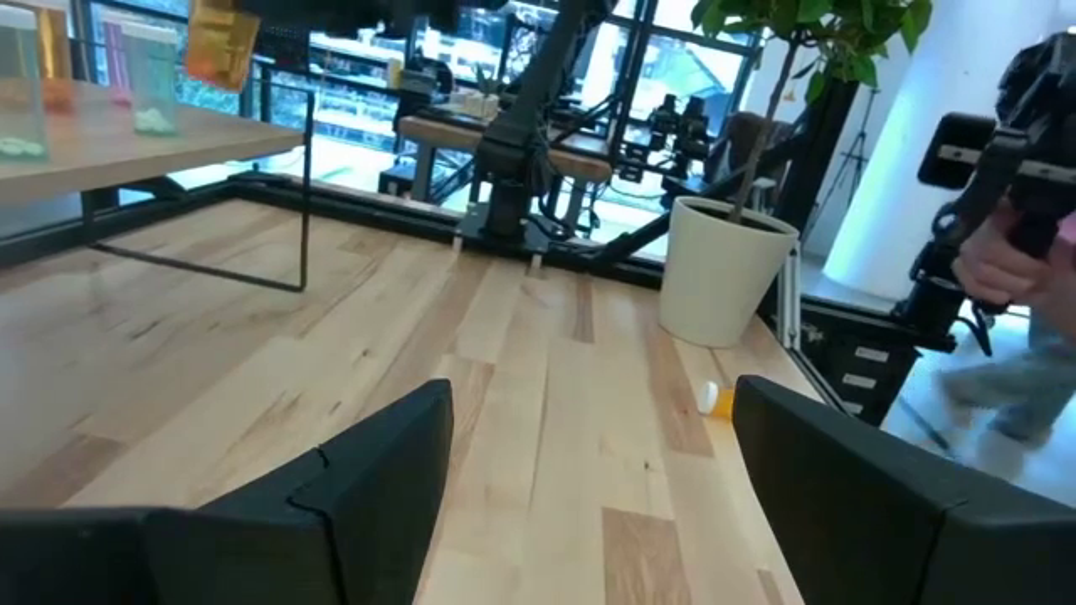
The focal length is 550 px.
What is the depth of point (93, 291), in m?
0.434
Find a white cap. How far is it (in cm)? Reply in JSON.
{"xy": [137, 31], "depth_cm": 31.4}
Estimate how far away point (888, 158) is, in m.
3.631
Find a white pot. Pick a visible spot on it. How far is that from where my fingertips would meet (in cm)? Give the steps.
Where the fingertips would meet: at (594, 402), depth ≈ 11.0 cm
White pot: at (727, 257), depth ≈ 54.8 cm
Forward = object depth - fingertip depth = 54.8 - 11.0 = 43.8 cm
Right of the fingertips ≈ 17.5 cm
Down from the fingertips ≈ -6.9 cm
Total distance = sqrt(forward^2 + right^2 + down^2) = sqrt(43.8^2 + 17.5^2 + (-6.9)^2) = 47.7 cm
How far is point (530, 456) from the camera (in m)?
0.361
